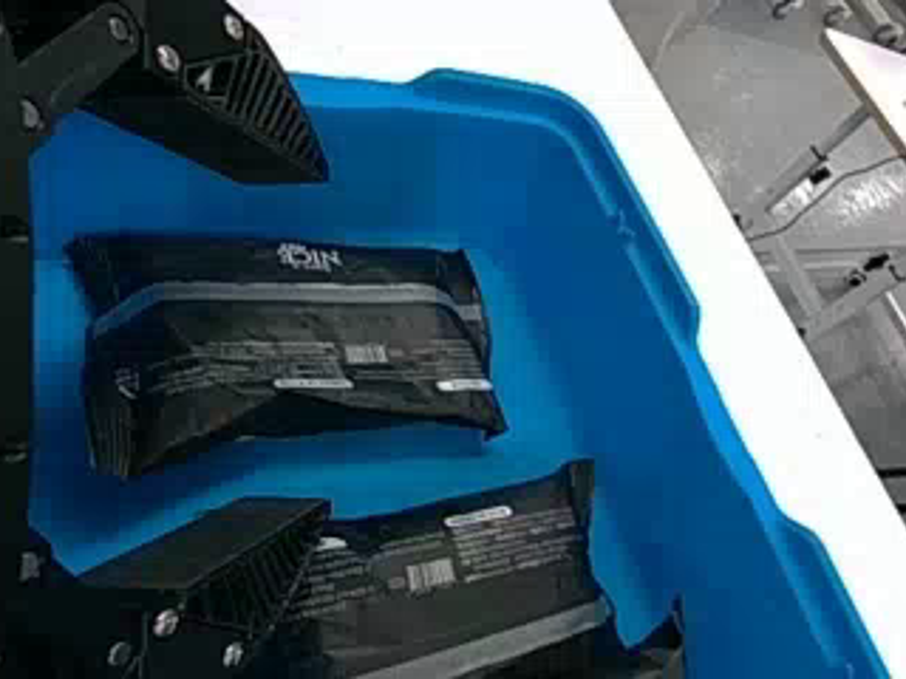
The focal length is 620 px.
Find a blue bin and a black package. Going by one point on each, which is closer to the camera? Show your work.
Blue bin: at (477, 165), depth ~ 26.6 cm
Black package: at (264, 338), depth ~ 19.5 cm
Compare the depths: 19.5 < 26.6
Closer: black package
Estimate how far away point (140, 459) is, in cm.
16.3
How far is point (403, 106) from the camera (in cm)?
22.7
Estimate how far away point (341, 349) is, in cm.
20.9
